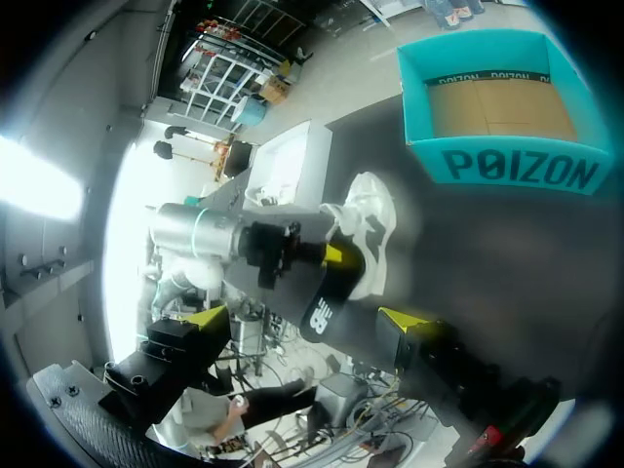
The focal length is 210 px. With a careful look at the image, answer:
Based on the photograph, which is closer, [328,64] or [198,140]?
[328,64]

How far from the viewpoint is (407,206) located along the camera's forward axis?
40.5 centimetres

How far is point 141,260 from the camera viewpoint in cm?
123.9

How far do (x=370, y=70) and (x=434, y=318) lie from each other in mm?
2199

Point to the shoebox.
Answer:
(507,166)

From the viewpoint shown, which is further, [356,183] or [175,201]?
[175,201]

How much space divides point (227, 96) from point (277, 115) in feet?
5.206

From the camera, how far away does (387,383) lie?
88.2cm

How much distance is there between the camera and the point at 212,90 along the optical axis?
3.067 meters

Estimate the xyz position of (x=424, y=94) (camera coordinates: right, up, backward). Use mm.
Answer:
(284, 337, -343)

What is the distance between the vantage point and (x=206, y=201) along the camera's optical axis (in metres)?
2.062

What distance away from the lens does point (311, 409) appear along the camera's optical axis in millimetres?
996

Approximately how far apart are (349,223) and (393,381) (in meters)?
1.050

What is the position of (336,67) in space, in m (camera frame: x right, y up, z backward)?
(0.390, 2.088, -1.919)

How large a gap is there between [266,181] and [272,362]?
1.970 m

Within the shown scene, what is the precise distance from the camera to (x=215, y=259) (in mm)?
356

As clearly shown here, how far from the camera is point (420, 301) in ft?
1.138

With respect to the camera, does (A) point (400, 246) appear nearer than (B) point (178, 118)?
Yes
